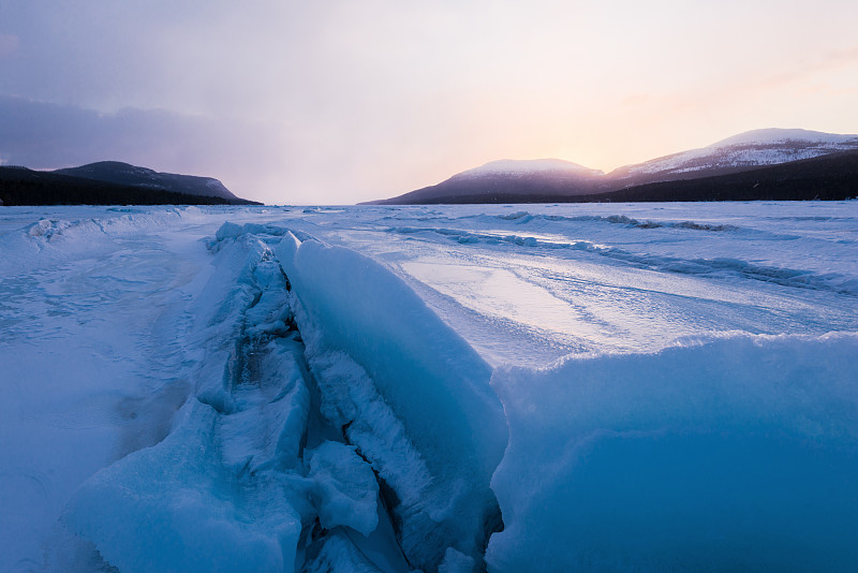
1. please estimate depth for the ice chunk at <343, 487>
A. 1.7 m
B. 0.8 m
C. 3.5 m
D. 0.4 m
A
